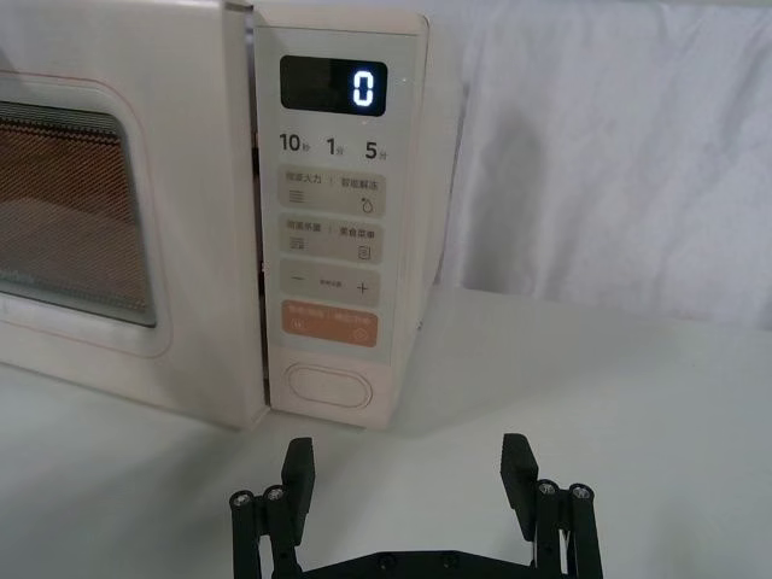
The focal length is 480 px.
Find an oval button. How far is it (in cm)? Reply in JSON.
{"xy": [329, 386], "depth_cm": 30.5}
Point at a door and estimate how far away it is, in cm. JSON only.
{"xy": [180, 181], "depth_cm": 26.0}
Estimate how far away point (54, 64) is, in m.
0.246
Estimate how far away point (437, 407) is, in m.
0.360
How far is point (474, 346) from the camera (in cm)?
44.1
